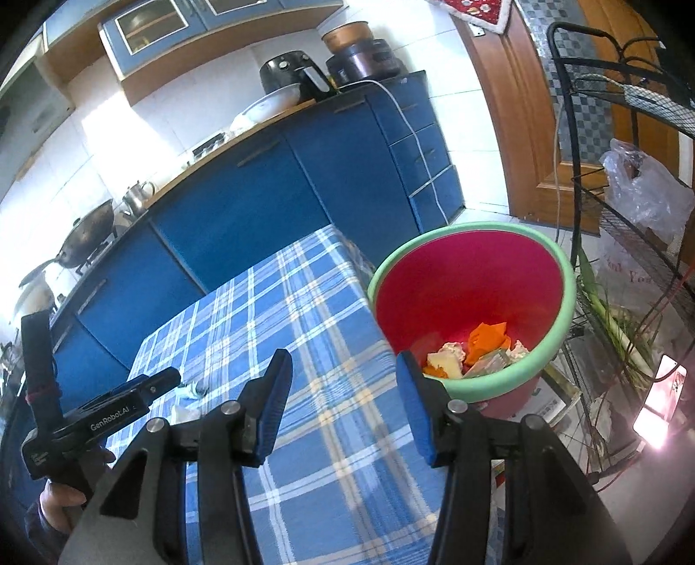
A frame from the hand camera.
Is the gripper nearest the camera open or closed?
It is open.
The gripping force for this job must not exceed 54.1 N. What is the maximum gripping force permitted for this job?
The maximum permitted gripping force is 54.1 N.
Pick the farther one: the surface at (447, 304) or the scraps @ (191, 391).
The surface at (447, 304).
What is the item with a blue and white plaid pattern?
A tablecloth.
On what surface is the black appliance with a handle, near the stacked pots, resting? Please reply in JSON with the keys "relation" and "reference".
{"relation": "on", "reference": "kitchen counter"}
